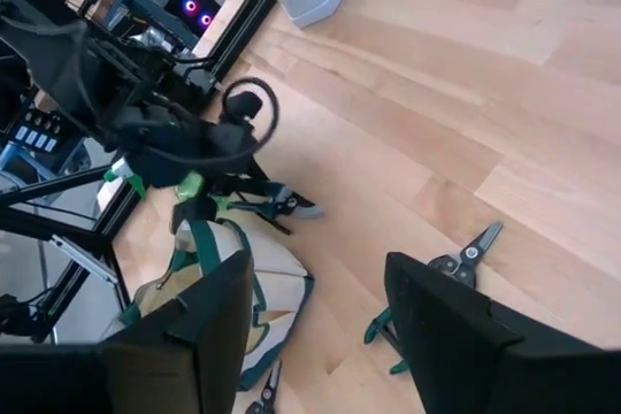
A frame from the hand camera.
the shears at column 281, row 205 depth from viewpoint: 0.481 m
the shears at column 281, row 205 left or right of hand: Left
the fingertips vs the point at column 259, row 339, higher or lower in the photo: Higher
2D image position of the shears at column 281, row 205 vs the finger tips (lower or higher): Higher
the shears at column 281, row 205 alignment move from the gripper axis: Left: 0.020 m, down: 0.114 m
